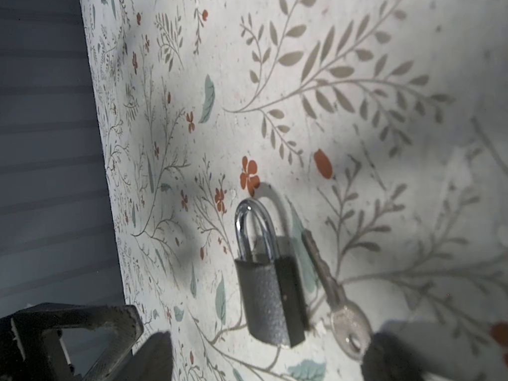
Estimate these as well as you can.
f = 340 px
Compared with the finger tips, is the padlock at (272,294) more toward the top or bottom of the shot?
top
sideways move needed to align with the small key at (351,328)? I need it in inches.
right: 1.0 in
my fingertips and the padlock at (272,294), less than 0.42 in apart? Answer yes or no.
no
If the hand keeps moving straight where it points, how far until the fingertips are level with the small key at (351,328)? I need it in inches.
about 0.3 in
